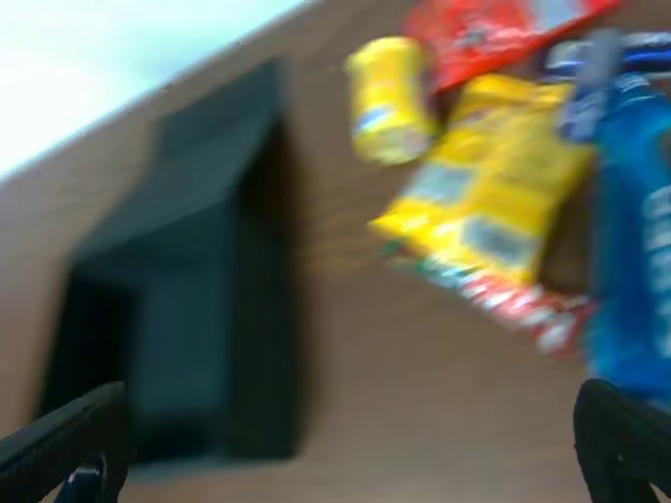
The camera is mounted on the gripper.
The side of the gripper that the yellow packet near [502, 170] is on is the right.
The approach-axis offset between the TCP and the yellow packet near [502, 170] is 7.9 inches.
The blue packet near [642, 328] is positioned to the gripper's right.
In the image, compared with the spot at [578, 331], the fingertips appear lower.
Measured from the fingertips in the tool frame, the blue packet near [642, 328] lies 5.5 inches right, 2.0 inches down and 4.3 inches forward.
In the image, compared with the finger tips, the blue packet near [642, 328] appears higher.
